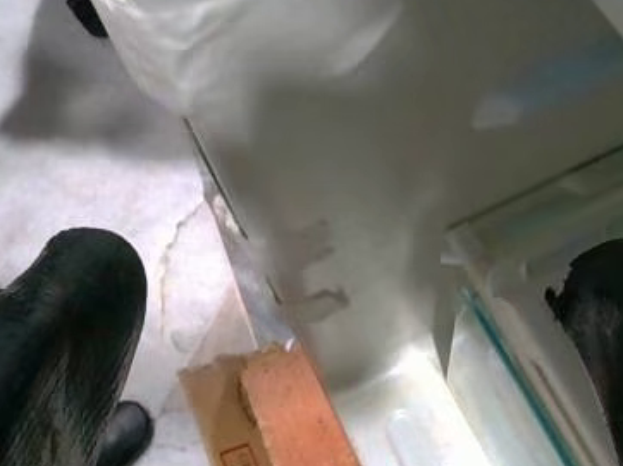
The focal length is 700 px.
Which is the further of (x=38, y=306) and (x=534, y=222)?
(x=534, y=222)

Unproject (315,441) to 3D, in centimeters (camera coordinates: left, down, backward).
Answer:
(-0.4, 18.9, -62.7)

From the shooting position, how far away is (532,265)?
26.5 centimetres

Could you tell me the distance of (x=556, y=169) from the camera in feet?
0.89

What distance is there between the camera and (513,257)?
0.27 meters

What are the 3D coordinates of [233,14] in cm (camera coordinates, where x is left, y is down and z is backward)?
(1.7, -4.7, -14.9)

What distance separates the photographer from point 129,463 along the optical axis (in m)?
0.69

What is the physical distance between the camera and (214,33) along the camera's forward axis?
15.1cm

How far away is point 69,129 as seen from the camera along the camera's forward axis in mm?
842

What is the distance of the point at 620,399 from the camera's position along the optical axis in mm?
89

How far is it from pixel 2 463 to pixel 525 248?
0.23 m

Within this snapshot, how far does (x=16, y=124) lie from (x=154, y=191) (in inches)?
8.32

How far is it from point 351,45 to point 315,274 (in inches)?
5.58

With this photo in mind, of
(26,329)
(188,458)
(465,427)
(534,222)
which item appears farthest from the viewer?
(188,458)

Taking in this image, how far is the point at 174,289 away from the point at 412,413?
36.2 cm

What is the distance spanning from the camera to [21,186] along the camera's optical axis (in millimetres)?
819

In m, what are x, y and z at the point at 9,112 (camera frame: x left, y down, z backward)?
(0.379, -0.151, -0.862)

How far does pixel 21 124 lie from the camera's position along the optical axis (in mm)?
853

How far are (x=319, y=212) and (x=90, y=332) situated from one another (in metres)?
0.17

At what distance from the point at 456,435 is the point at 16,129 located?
659 mm

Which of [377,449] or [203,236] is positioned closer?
[377,449]

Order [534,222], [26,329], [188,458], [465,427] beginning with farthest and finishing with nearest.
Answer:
[188,458], [465,427], [534,222], [26,329]
